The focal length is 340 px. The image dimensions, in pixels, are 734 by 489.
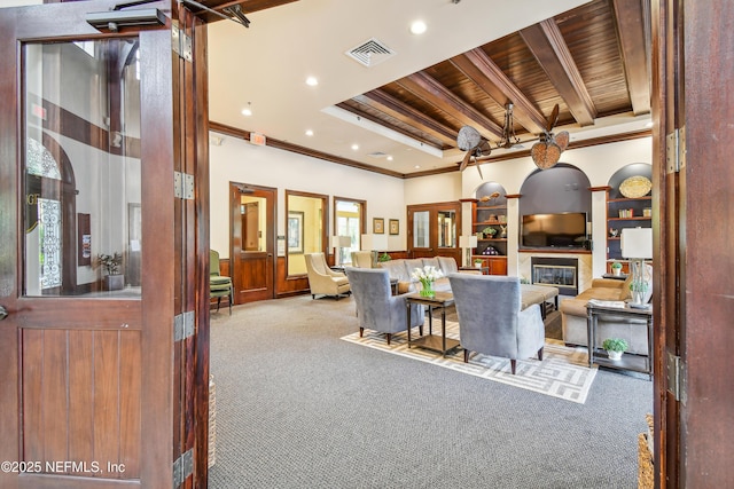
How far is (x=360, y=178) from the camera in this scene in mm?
8828

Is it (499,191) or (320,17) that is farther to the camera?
(499,191)

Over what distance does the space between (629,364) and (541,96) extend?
4155mm

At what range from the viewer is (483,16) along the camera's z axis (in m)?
2.97

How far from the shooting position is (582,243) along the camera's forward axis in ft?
22.7

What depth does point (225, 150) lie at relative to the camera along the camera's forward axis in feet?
19.9

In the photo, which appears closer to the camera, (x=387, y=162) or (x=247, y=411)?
(x=247, y=411)

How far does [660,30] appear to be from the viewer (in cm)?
100

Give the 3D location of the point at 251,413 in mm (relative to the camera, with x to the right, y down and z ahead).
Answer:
(-825, 1214, 2406)

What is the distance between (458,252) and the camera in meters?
9.03

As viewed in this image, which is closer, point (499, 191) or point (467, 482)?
point (467, 482)

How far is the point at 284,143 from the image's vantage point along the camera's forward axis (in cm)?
695

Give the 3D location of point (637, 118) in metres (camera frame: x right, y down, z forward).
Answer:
(4.74, -2.21, 5.90)

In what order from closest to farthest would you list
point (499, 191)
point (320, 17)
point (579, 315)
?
point (320, 17)
point (579, 315)
point (499, 191)

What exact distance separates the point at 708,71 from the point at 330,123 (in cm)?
542

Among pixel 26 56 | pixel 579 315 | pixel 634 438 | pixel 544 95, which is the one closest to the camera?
pixel 26 56

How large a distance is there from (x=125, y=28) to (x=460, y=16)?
106 inches

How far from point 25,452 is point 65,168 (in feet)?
4.15

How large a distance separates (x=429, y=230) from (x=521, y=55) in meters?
5.84

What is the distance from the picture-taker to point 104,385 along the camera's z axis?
1.39m

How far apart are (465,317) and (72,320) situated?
112 inches

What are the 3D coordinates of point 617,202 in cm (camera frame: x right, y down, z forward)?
(494, -84, 662)

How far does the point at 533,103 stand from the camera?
18.5ft
